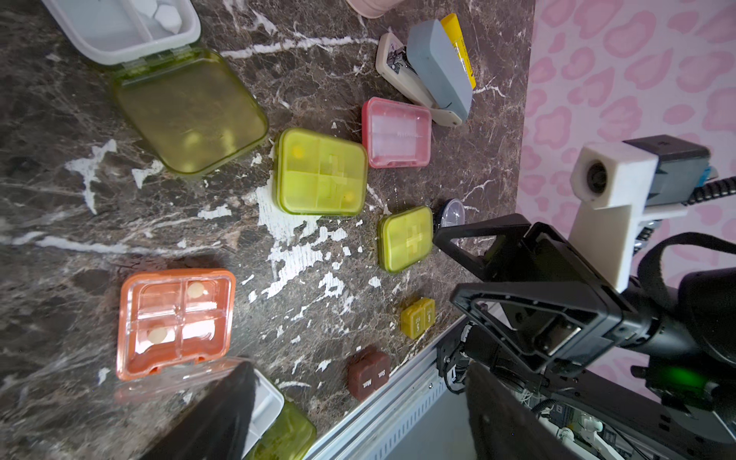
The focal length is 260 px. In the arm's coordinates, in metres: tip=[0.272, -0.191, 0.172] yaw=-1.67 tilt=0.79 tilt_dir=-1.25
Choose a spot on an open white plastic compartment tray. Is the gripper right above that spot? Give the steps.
Open white plastic compartment tray: pixel (99, 24)
Going straight down, the gripper lands at: (233, 273)
Error right in the image ~ -0.056 m
Error up in the image ~ 0.146 m
Image right, in the arm's axes = (cos(yaw), sin(yaw)) = (cos(-1.67), sin(-1.67)) = (-0.099, -0.995)
Image up, in the arm's axes = (-sin(yaw), cos(yaw)) = (0.995, -0.099)
Move = error right * image right + error up * image up = -0.056 * (-0.099, -0.995) + 0.146 * (0.995, -0.099) = (0.151, 0.041) m
New position = tip + move = (0.272, -0.191) + (0.151, 0.041) = (0.423, -0.150) m
Length of the move = sqrt(0.151**2 + 0.041**2) = 0.156 m
Lined up (within 0.02 m)? 0.156 >= 0.02, so no
